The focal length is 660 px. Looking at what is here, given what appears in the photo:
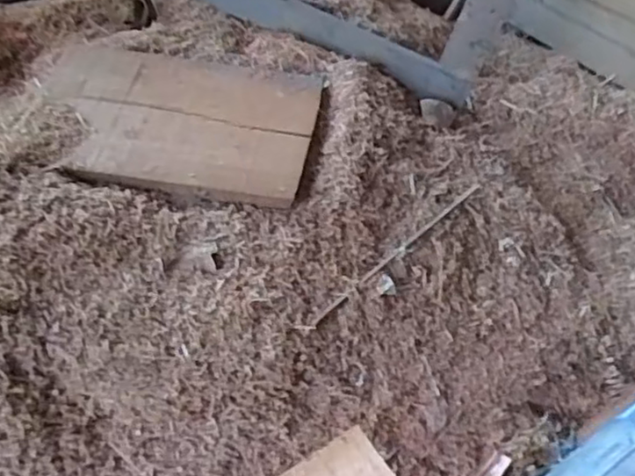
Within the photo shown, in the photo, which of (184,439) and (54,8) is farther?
(54,8)

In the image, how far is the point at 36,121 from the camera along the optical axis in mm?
974

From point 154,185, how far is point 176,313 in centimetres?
19.6

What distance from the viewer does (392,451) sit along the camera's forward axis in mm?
845

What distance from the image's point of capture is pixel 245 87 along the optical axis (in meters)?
1.046

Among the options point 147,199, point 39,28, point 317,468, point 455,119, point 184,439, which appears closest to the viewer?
point 317,468

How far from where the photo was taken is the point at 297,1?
1.180 metres

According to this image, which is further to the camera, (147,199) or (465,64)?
(465,64)

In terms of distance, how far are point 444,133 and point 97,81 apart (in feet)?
1.831

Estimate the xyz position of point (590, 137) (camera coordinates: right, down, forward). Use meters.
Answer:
(0.480, -0.177, 1.167)

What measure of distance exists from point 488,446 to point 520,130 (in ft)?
1.829

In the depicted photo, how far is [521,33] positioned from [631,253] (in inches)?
22.54

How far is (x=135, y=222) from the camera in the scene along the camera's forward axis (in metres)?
0.875

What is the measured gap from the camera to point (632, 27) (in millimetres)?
1114

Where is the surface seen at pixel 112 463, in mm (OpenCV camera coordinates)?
(-245, 270, 796)

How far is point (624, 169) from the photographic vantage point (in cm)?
115.3

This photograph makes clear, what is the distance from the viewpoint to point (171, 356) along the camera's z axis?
0.810 metres

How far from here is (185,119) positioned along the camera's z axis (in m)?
0.986

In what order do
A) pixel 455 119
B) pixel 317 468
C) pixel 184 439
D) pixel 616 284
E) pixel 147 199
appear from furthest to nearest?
pixel 455 119 > pixel 616 284 > pixel 147 199 > pixel 184 439 > pixel 317 468

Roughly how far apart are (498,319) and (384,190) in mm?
244

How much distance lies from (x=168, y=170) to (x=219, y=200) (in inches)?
3.25

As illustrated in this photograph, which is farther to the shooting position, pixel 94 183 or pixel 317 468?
pixel 94 183

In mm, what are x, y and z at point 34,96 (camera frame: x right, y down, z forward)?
(-441, -221, 1038)
